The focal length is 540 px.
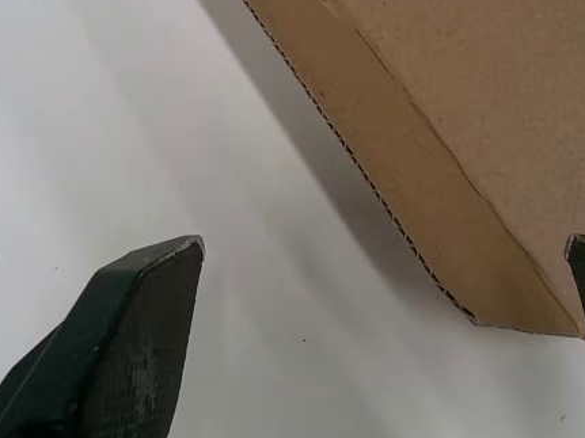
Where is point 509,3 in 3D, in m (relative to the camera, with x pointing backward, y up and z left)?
(-0.125, 0.053, -0.053)

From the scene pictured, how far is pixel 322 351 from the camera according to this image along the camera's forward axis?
0.438 feet

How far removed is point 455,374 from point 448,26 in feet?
0.27

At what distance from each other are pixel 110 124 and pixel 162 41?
28mm

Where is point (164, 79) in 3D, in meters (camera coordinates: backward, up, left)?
(-0.151, 0.039, 0.035)

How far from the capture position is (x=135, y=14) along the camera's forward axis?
155mm

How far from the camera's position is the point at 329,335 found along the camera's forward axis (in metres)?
0.13

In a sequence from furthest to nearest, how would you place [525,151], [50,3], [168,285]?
[50,3]
[525,151]
[168,285]

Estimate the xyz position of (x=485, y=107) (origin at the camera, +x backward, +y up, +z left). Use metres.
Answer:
(-0.119, 0.025, -0.044)

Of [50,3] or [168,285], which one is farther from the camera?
[50,3]

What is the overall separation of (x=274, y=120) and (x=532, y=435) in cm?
10.1

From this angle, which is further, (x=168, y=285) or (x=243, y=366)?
(x=243, y=366)

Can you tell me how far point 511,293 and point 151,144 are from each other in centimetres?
9.9

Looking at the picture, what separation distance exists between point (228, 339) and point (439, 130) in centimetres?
7.2

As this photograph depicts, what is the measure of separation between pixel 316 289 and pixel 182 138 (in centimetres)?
5.4

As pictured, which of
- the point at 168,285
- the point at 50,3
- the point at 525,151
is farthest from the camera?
the point at 50,3

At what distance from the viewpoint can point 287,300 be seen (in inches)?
5.39

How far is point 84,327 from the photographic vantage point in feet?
0.22

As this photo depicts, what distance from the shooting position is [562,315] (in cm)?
10.8

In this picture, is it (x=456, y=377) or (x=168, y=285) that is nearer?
(x=168, y=285)

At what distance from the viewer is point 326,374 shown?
0.13m

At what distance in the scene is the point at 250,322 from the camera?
13.7 centimetres

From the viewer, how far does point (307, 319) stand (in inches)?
5.33
